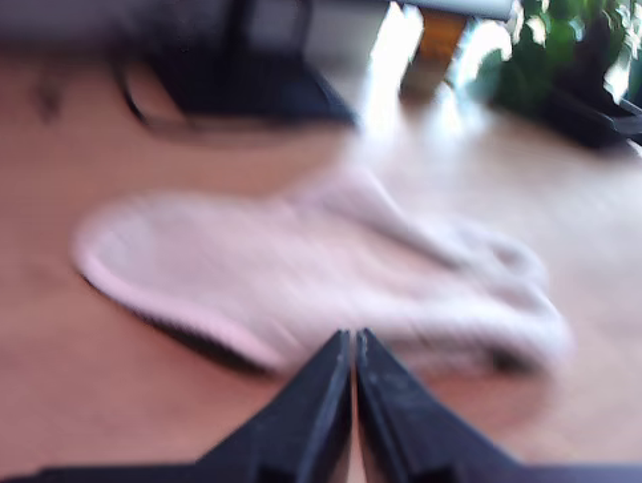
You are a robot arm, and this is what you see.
- Which sits further from the lens, point (326, 415) or the towel at (323, 270)?
A) point (326, 415)
B) the towel at (323, 270)
- B
- Estimate the distance from the camera to point (286, 125).
A) 0.963 m
B) 0.530 m
- B
- how far apart point (170, 13) and the towel at (323, 270)
A) 0.138 m
B) 0.634 m
C) 0.381 m
D) 0.229 m
- C
- What's the 3D distance point (96, 322) to point (67, 27)?
A) 0.964 m
B) 0.368 m
C) 0.595 m
- B
- Judging from the image, how far is point (105, 181) from point (286, 125)?
A) 0.110 m
B) 0.193 m
C) 0.062 m
- B
- Verify: point (67, 27) has smaller depth from the camera than point (105, 181).
A) No
B) Yes
- A
